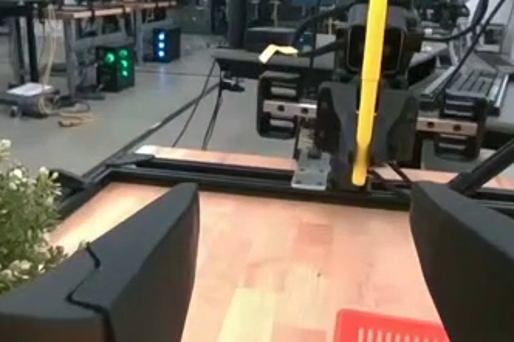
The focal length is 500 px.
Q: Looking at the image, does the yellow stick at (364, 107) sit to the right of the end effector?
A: Yes
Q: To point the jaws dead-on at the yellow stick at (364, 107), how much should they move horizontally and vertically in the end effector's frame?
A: 58 mm to the right, 53 mm down
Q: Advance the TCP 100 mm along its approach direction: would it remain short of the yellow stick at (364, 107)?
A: Yes
